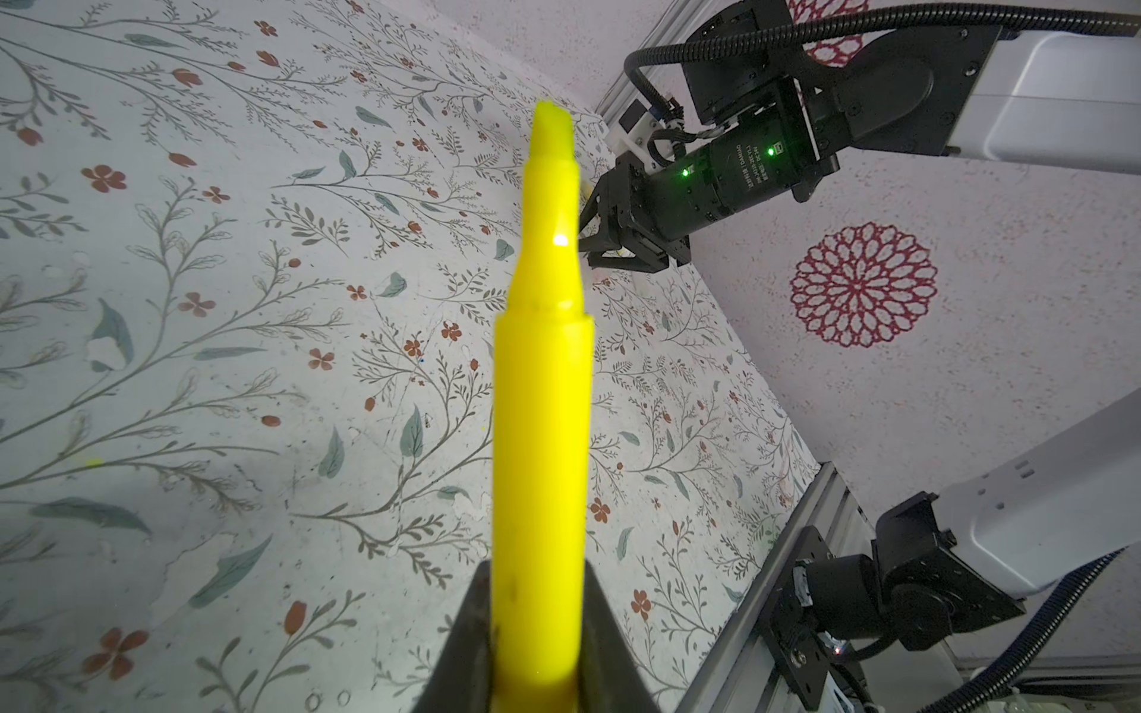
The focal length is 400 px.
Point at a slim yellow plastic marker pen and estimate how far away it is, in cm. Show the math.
Pixel: (544, 330)
Endpoints: (494, 407), (589, 408)
Size in pixels = √((589 − 494)² + (408 − 407)²) = 95 px
True size ≈ 1.4 cm
Depth = focal length × true size ÷ size in pixels = 400 × 1.4 ÷ 95 = 5.9 cm
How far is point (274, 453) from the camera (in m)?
0.20
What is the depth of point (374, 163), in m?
0.34
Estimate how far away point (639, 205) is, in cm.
33.3
